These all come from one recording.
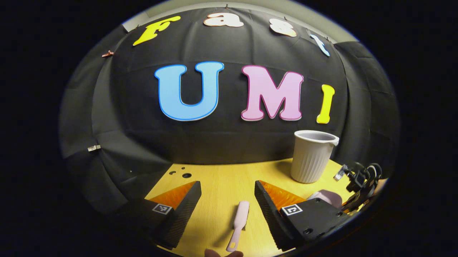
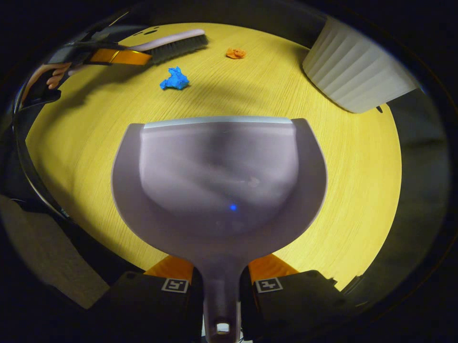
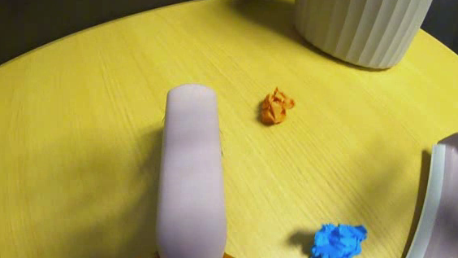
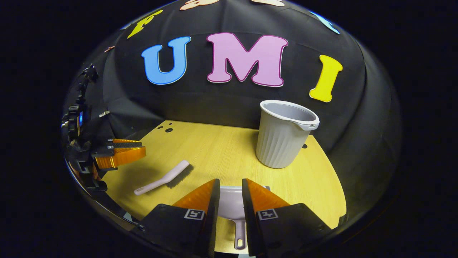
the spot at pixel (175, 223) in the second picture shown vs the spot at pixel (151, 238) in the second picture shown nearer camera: the spot at pixel (151, 238) in the second picture shown
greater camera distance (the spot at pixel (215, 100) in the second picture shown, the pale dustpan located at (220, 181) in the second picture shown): the spot at pixel (215, 100) in the second picture shown
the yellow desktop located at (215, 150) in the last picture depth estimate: 53 centimeters
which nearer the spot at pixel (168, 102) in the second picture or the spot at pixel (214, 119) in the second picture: the spot at pixel (214, 119) in the second picture
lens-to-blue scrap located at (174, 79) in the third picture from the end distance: 18 centimeters
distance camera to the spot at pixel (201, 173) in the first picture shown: 58 centimeters
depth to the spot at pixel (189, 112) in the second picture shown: 20 centimeters
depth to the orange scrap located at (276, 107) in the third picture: 23 centimeters
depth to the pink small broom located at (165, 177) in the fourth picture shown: 30 centimeters
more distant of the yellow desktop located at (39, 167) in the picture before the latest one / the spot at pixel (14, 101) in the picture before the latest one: the spot at pixel (14, 101) in the picture before the latest one
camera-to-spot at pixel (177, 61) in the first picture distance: 40 centimeters
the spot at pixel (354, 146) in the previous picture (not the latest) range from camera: 23 centimeters
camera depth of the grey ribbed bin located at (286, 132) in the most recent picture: 32 centimeters
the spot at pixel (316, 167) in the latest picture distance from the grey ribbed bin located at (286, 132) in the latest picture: 30 centimeters
